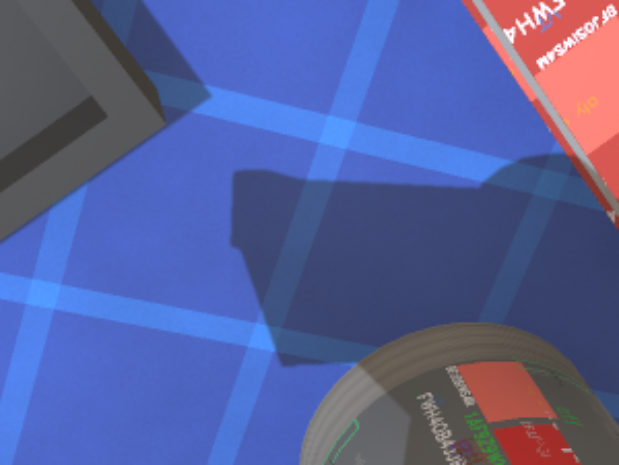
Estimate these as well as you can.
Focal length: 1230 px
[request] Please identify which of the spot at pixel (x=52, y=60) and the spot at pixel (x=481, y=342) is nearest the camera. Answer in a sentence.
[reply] Comparing the spot at pixel (x=52, y=60) and the spot at pixel (x=481, y=342), the smaller distance from the camera belongs to the spot at pixel (x=52, y=60).
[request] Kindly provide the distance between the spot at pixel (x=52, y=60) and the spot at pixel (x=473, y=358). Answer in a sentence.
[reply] Taking depth into account, the spot at pixel (x=52, y=60) and the spot at pixel (x=473, y=358) are 4.0 inches apart.
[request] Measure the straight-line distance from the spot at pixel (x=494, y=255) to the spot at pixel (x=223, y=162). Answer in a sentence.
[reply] The spot at pixel (x=494, y=255) and the spot at pixel (x=223, y=162) sit about 2.4 inches from each other.
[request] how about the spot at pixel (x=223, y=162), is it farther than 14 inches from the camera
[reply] Nope
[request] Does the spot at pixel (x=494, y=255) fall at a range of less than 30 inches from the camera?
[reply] Yep
